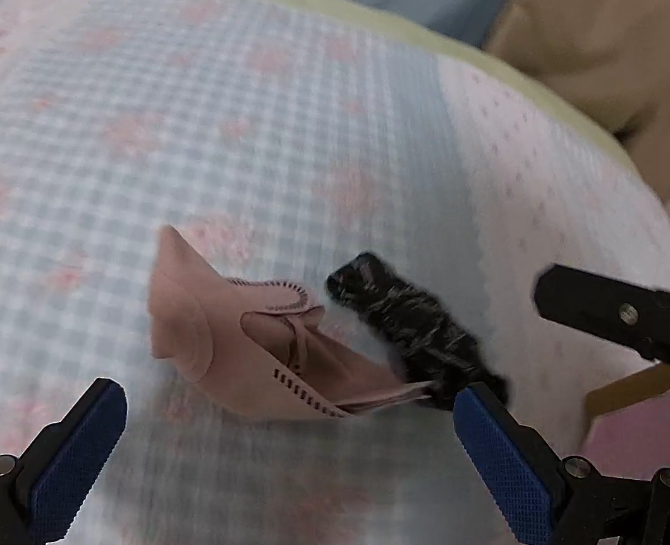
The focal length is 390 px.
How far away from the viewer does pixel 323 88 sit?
32.4 cm

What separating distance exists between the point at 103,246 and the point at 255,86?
0.188 metres

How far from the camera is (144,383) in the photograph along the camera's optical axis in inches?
6.81

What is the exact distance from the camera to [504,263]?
297 mm

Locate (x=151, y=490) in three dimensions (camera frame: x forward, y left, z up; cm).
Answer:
(15.0, 8.5, -10.5)

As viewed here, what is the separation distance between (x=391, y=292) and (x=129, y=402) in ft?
0.491

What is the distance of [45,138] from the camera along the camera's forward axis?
0.211 m

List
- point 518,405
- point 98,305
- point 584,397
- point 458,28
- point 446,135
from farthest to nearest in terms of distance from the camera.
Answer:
point 458,28, point 446,135, point 584,397, point 518,405, point 98,305

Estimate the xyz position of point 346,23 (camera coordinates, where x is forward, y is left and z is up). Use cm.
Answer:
(40.2, -2.2, 29.8)

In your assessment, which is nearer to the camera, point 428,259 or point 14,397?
point 14,397

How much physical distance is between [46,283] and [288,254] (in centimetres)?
14.6

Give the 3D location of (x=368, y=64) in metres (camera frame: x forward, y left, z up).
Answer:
(0.369, -0.040, 0.217)

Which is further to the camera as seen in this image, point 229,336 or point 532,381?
point 532,381

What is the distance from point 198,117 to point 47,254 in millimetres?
149

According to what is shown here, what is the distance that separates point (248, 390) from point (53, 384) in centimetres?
10.7

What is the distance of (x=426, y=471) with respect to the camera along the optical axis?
0.663ft

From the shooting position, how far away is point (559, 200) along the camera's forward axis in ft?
1.234

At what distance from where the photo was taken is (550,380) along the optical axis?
26.2 cm

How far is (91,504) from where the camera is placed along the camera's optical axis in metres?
0.135

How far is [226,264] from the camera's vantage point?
8.56 inches

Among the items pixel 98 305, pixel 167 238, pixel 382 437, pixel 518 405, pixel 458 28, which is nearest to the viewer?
pixel 167 238

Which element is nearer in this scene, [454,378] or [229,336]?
[229,336]

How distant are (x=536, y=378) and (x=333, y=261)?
0.176 metres
